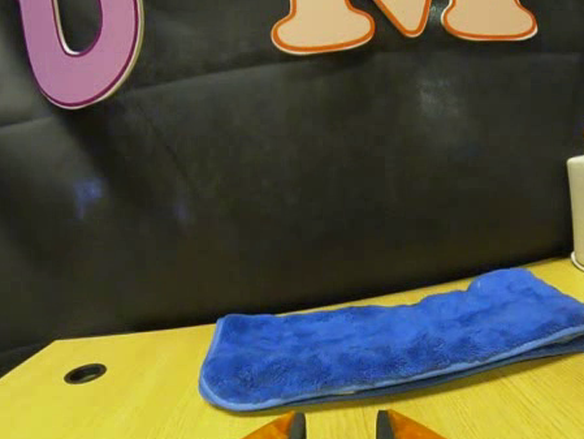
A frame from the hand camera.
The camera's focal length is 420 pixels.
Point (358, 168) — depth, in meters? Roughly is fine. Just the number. 0.47
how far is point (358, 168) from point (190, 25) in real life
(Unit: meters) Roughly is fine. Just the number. 0.28
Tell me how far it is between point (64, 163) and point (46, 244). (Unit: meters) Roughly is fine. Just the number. 0.12
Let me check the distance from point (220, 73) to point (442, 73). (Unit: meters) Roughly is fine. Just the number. 0.26
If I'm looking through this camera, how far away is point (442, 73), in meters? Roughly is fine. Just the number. 0.44
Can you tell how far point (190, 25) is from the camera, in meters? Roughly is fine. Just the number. 0.44
